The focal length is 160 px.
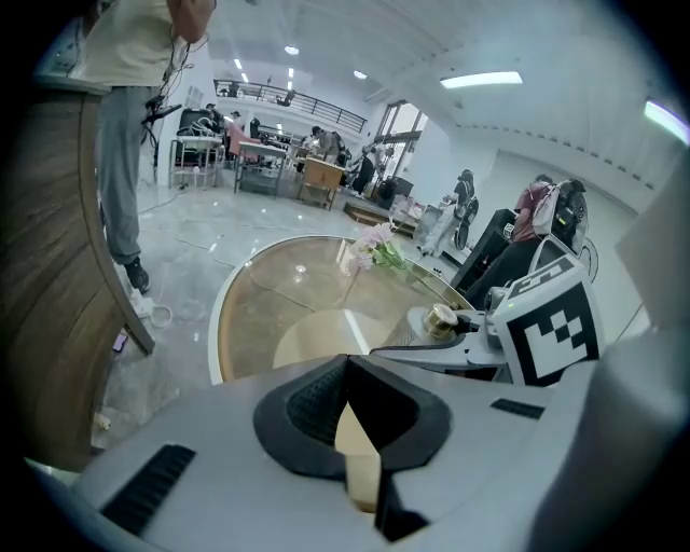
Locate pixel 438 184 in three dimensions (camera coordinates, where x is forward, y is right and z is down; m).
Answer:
(3.194, 2.167, -2.075)

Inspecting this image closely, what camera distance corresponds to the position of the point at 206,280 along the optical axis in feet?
2.250

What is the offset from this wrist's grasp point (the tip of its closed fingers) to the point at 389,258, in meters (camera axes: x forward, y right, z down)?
(0.278, 0.101, -0.092)

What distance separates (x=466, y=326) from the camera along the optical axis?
0.147 meters

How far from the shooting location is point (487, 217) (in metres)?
2.462

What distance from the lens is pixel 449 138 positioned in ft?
9.059

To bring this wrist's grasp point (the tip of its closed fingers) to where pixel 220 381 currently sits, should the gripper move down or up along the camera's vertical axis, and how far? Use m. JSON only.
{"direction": "down", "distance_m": 0.044}

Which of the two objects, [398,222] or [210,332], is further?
[398,222]

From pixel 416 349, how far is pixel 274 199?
2706 millimetres

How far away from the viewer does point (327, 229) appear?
1.891m

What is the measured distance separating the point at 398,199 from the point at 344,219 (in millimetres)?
1742

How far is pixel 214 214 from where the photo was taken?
1.288 meters

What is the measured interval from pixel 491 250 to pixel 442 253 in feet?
6.068

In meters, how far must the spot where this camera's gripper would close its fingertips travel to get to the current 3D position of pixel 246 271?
0.224

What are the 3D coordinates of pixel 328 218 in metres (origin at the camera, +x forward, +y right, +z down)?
(2.310, -0.247, -0.821)

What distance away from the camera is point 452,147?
9.002 feet

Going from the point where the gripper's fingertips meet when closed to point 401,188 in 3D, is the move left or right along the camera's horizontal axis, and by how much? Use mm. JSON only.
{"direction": "right", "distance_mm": 1345}

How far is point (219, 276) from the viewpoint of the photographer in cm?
74.3

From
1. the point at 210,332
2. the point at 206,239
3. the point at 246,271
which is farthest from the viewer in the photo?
the point at 206,239

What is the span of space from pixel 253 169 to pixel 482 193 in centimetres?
427.4

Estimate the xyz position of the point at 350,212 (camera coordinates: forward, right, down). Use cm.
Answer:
(287.3, 10.8, -112.4)

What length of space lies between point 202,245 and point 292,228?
0.863 meters

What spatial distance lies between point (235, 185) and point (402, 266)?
105.88 inches

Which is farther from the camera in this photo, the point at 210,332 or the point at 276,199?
the point at 276,199

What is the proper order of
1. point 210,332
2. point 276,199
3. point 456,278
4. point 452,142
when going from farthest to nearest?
point 452,142 > point 276,199 > point 456,278 > point 210,332

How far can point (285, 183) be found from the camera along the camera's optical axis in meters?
2.506

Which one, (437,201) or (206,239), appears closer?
(206,239)
